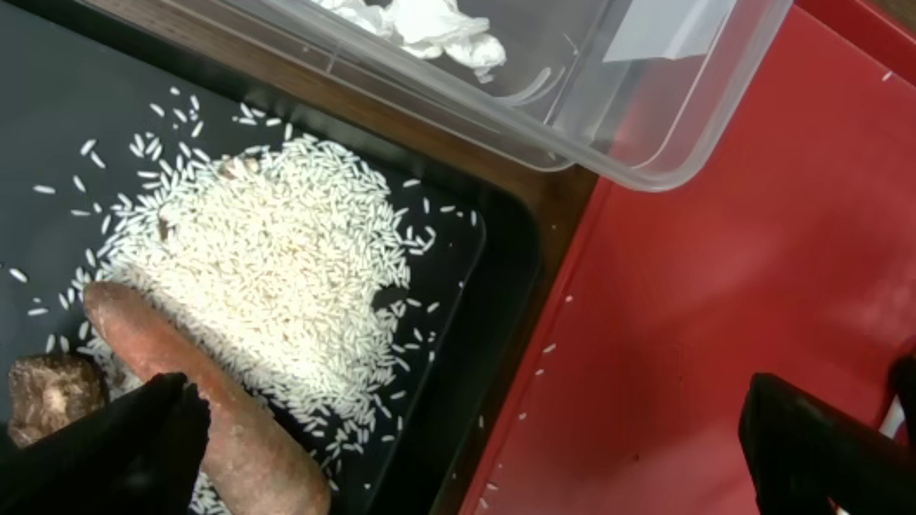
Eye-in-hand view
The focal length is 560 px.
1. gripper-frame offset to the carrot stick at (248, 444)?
left by 0.084 m, down by 0.101 m, forward by 0.078 m
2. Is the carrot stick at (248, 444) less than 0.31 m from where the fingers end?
yes
